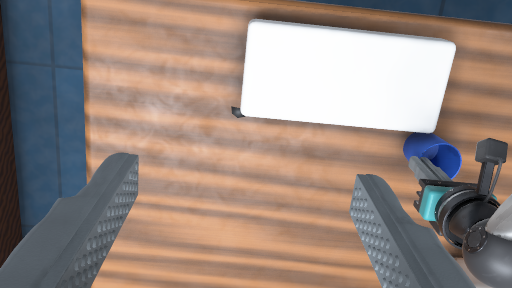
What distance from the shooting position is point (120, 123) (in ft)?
2.324

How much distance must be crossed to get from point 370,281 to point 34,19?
1224mm

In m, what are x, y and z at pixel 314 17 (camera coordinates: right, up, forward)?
(0.087, 0.188, 0.656)

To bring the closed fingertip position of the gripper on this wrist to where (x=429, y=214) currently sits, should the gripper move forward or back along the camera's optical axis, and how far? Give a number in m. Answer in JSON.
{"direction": "forward", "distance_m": 0.358}

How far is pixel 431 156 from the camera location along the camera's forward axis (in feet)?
2.387

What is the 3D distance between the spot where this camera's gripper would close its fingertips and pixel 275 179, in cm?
58.3

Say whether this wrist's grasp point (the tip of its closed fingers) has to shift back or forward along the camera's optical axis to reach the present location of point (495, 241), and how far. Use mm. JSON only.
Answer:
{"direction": "forward", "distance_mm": 246}

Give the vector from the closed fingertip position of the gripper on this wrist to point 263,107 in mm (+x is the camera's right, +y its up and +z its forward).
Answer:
(15, 69, 484)

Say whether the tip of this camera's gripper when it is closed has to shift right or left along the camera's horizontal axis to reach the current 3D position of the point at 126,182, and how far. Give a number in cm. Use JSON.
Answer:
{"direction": "left", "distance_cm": 3.9}

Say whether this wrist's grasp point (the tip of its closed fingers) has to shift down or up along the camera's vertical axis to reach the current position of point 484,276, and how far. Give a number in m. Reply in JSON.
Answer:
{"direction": "down", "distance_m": 0.111}

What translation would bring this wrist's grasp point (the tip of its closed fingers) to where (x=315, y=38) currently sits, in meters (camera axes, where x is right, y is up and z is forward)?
(0.087, 0.163, 0.450)

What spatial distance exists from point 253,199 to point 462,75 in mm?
391

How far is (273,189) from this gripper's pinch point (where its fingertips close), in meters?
0.591

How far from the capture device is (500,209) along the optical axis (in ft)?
1.385

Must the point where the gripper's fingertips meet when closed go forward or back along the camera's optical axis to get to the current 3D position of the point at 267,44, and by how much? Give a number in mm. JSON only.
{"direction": "forward", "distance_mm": 452}

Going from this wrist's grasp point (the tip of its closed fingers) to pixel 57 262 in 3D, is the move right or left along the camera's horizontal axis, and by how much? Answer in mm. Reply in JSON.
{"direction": "left", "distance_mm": 41}

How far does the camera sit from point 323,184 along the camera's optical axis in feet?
2.470

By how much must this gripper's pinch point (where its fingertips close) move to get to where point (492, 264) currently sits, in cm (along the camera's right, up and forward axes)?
(22.4, -9.7, 24.4)

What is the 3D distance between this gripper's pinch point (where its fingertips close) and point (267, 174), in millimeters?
578

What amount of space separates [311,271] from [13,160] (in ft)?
3.741
